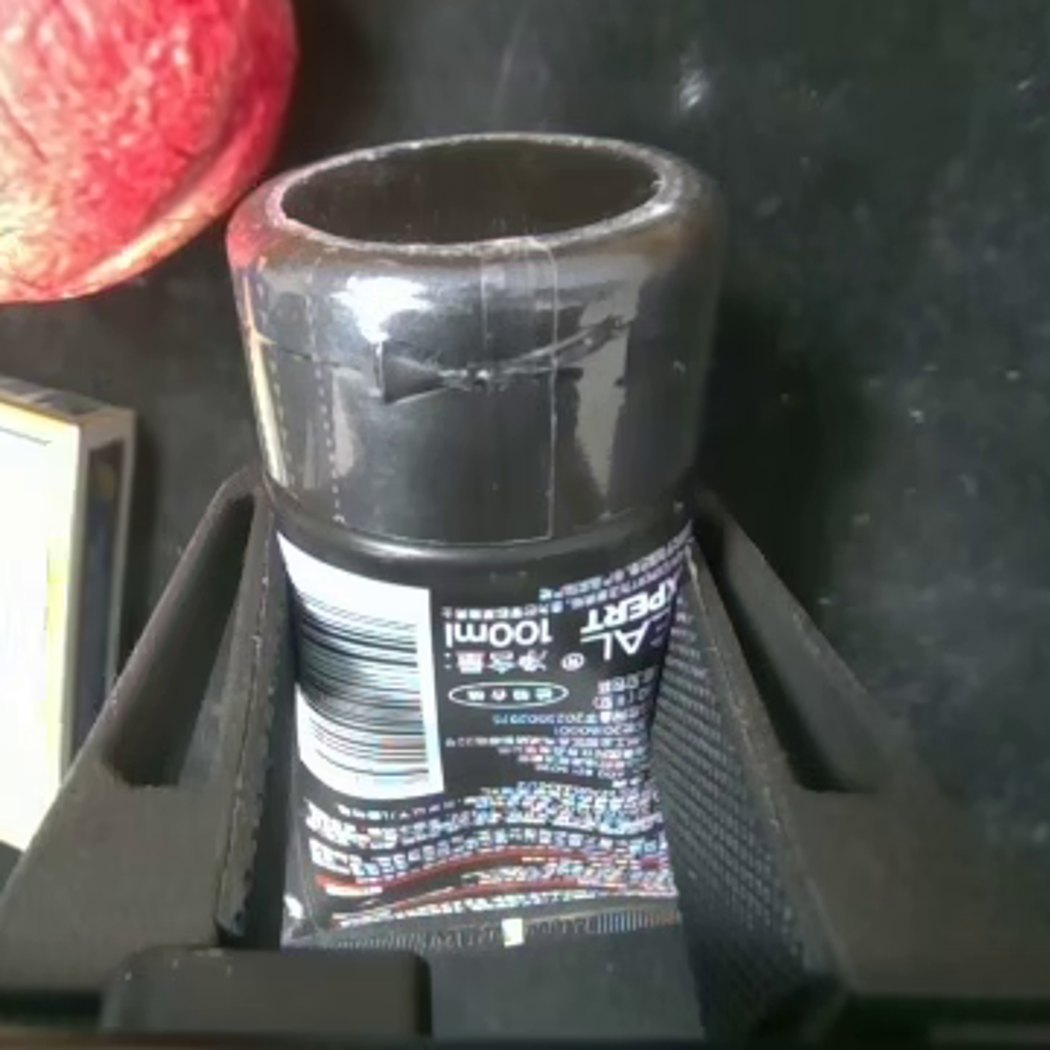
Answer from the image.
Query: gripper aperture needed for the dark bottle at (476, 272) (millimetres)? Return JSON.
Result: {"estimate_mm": 47}
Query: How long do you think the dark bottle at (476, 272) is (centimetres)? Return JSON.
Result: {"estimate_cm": 10.8}
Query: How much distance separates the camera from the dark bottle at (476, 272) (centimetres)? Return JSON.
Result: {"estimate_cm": 9.0}
